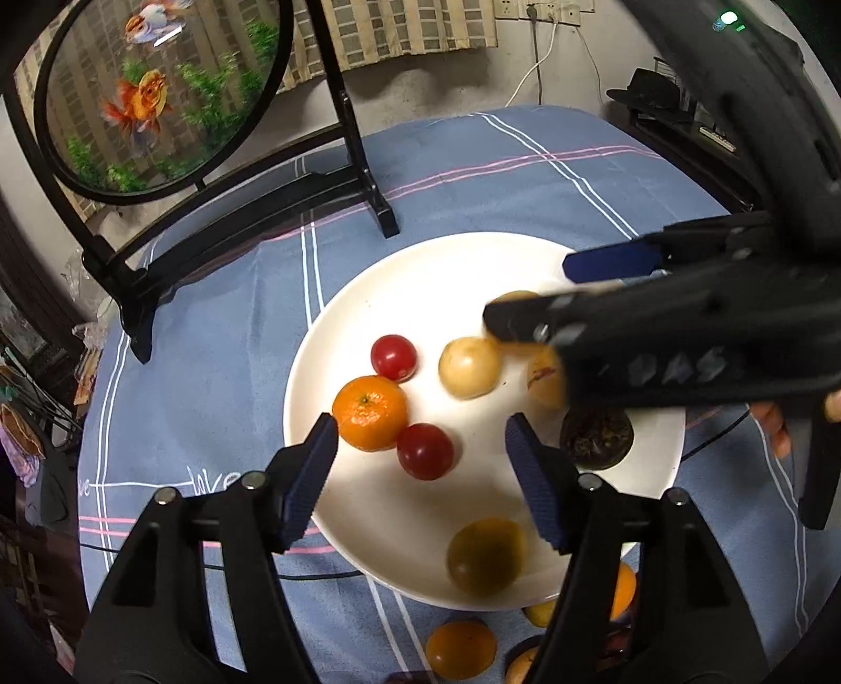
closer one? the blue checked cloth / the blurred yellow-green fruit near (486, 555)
Going with the blurred yellow-green fruit.
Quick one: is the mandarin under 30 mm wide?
no
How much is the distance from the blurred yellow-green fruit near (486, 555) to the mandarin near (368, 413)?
About 96 mm apart.
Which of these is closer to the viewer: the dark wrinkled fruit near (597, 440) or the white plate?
Closer: the dark wrinkled fruit
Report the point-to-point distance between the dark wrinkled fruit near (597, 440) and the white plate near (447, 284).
It's about 156 mm.
